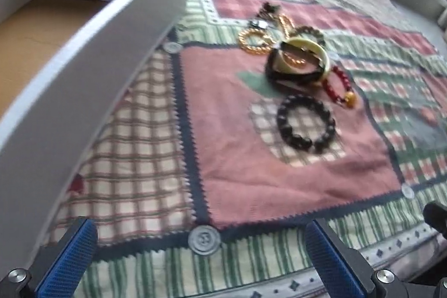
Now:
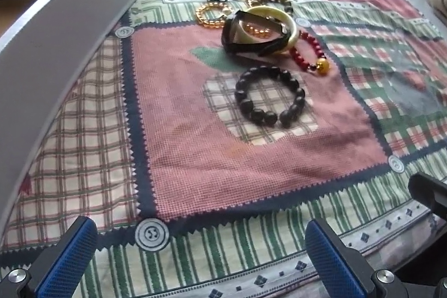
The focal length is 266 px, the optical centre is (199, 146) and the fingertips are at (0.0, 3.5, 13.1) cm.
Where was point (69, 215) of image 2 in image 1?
[124, 217]
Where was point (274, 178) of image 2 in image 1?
[309, 197]
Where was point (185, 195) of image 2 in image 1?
[236, 206]
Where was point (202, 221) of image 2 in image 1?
[249, 230]
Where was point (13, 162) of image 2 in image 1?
[65, 162]
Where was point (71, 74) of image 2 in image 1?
[123, 83]
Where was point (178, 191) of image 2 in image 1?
[230, 202]
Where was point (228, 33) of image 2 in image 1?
[271, 62]
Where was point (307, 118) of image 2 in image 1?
[336, 145]
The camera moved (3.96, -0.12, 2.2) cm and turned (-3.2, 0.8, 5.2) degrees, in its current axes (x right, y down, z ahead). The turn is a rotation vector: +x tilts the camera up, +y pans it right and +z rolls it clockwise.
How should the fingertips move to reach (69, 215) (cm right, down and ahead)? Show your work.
In image 1: (124, 217)
Lens distortion: too large to triangulate
Depth by eye ≈ 17.5 cm
Right of the camera ≈ -9.6 cm
Down from the camera ≈ 5.1 cm
From the fingertips = (right, down, depth) − fingertips = (-9.6, 5.1, 17.5) − (0.0, 3.5, 13.1) = (-9.6, 1.6, 4.4) cm
If I closed now, would that point be between the fingertips? no
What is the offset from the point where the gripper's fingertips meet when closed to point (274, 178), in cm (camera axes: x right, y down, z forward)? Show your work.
In image 1: (309, 197)
Lens distortion: too large to triangulate
Depth by eye ≈ 20.0 cm
Right of the camera ≈ 5.8 cm
Down from the camera ≈ 2.5 cm
From the fingertips = (right, down, depth) − fingertips = (5.8, 2.5, 20.0) − (0.0, 3.5, 13.1) = (5.8, -1.0, 6.9) cm
If I closed now, would that point be between the fingertips? no
